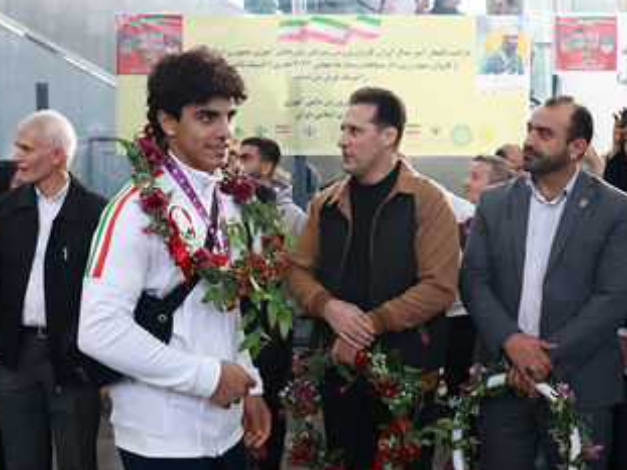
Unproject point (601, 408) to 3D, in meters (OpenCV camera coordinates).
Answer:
(0.96, 0.58, 3.42)

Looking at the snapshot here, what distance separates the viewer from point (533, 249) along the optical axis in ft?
11.4

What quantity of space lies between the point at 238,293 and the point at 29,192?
165 centimetres

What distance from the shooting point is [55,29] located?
772cm

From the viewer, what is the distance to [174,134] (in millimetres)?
2433

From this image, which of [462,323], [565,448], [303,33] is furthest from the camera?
[303,33]

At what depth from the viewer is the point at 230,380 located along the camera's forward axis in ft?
7.54

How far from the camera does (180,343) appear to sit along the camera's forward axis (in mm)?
2376

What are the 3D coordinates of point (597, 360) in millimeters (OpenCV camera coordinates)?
(947, 417, 3412)

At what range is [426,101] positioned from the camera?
7.04 m

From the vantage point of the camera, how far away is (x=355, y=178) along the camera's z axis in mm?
3486

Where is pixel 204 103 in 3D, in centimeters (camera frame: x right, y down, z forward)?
(-26, -32, 239)

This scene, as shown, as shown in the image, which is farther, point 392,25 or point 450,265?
point 392,25

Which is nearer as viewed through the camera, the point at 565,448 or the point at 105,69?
the point at 565,448

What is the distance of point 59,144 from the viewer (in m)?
3.69

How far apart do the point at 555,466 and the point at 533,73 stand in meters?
4.48

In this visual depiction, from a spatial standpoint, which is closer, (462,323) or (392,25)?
(462,323)

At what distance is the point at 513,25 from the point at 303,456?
175 inches

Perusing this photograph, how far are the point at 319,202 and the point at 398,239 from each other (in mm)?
347

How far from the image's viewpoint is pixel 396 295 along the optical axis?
3.41 m

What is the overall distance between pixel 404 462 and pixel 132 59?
439 cm

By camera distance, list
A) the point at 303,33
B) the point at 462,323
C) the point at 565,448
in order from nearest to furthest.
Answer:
the point at 565,448 < the point at 462,323 < the point at 303,33

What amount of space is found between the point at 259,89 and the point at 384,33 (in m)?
0.97
